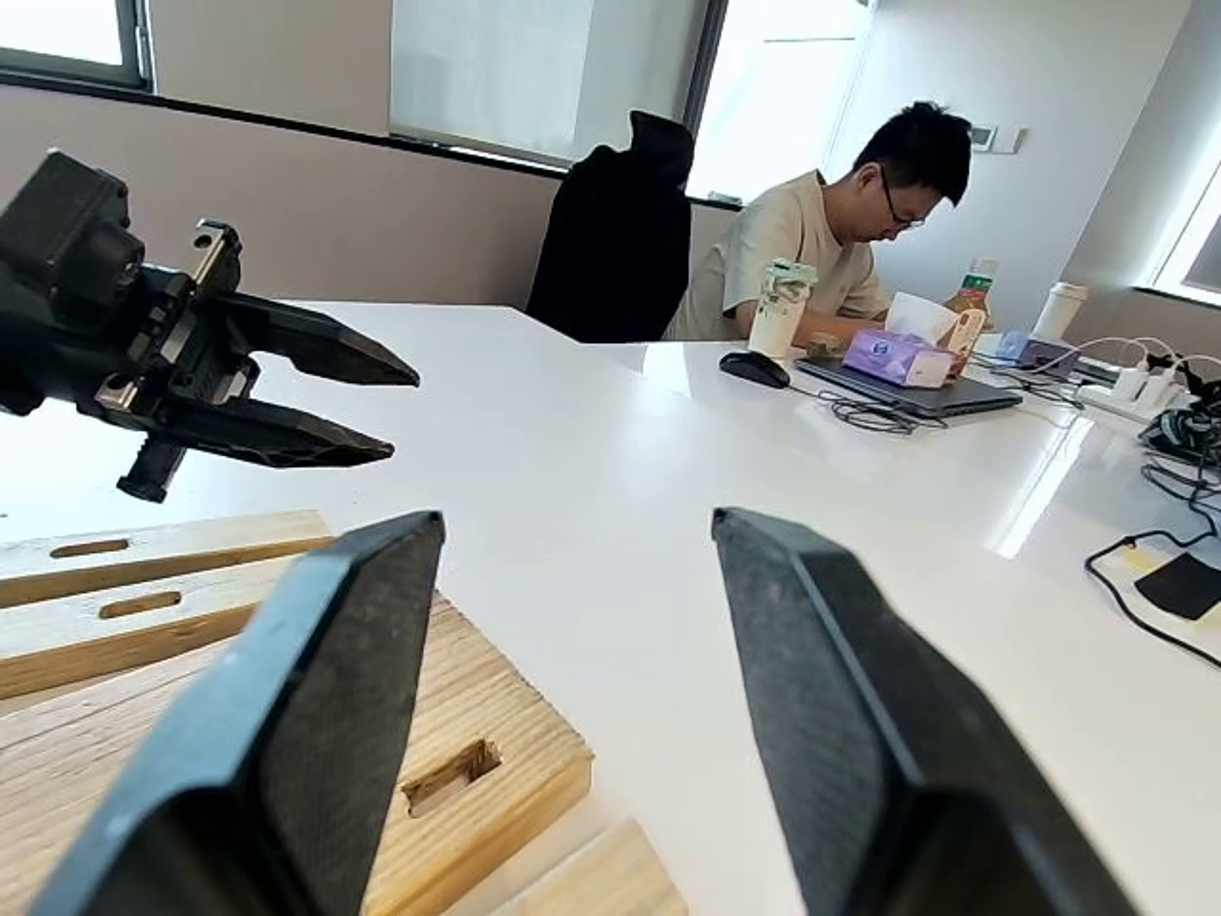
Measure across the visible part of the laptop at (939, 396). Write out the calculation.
Real size ≈ 24.4 cm
Edge pixels: (826, 380), (1009, 407)
Size in the image = √((1009 − 826)² + (407 − 380)²) = 185 px
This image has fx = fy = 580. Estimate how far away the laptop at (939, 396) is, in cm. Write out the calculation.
Distance = focal length × real size ÷ size in the image = 580 × 24.4 ÷ 185 = 76.5 cm
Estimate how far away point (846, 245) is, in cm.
118.0
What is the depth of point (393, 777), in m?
0.080
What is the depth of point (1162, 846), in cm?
23.0
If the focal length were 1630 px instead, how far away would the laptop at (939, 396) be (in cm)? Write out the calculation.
Distance = focal length × real size ÷ size in the image = 1630 × 24.4 ÷ 185 = 215.0 cm
